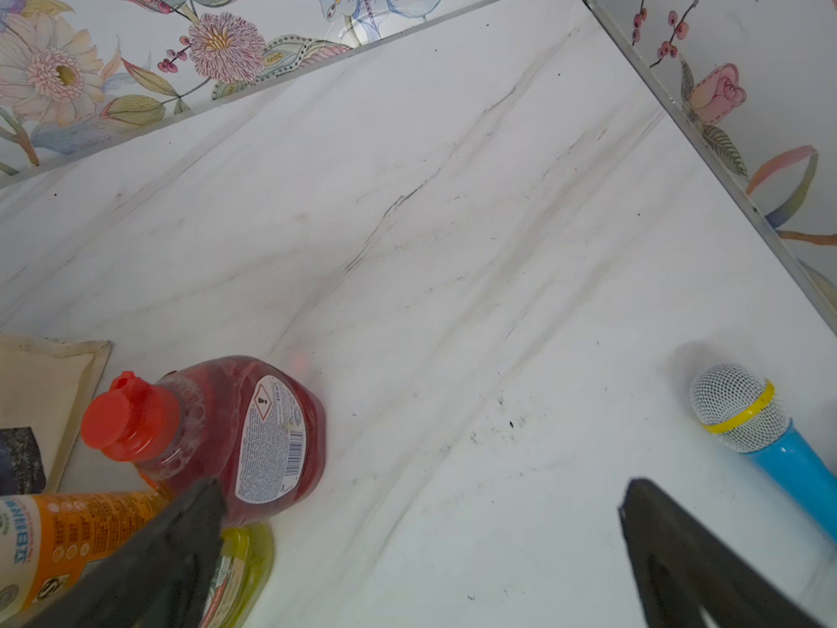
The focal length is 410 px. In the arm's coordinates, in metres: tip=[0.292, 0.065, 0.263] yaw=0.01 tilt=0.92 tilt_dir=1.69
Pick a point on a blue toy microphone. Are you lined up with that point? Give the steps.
Blue toy microphone: at (815, 492)
Going straight down, the gripper lands at: (468, 491)
Offset right in the image: about 0.223 m
Offset up in the image: about 0.002 m
Image right, in the arm's axes = (cos(yaw), sin(yaw)) = (cos(0.01), sin(0.01)) = (1.000, 0.010)
Image up, in the arm's axes = (-sin(yaw), cos(yaw)) = (-0.010, 1.000)
Move = offset right * image right + offset up * image up = 0.223 * (1.000, 0.010) + 0.002 * (-0.010, 1.000) = (0.223, 0.004) m
Goal = tip + move = (0.292, 0.065) + (0.223, 0.004) = (0.515, 0.069) m
Distance to move = sqrt(0.223^2 + 0.004^2) = 0.223 m
Lined up (within 0.02 m)? 0.223 >= 0.02, so no
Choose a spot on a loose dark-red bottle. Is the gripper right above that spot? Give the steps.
Loose dark-red bottle: at (239, 428)
Going straight down, the gripper lands at: (468, 491)
Offset right in the image: about -0.115 m
Offset up in the image: about 0.028 m
Image right, in the arm's axes = (cos(yaw), sin(yaw)) = (cos(0.01), sin(0.01)) = (1.000, 0.010)
Image up, in the arm's axes = (-sin(yaw), cos(yaw)) = (-0.010, 1.000)
Move = offset right * image right + offset up * image up = -0.115 * (1.000, 0.010) + 0.028 * (-0.010, 1.000) = (-0.115, 0.027) m
Goal = tip + move = (0.292, 0.065) + (-0.115, 0.027) = (0.177, 0.092) m
Distance to move = sqrt((-0.115)^2 + 0.027^2) = 0.118 m
Lined up (within 0.02 m)? 0.118 >= 0.02, so no
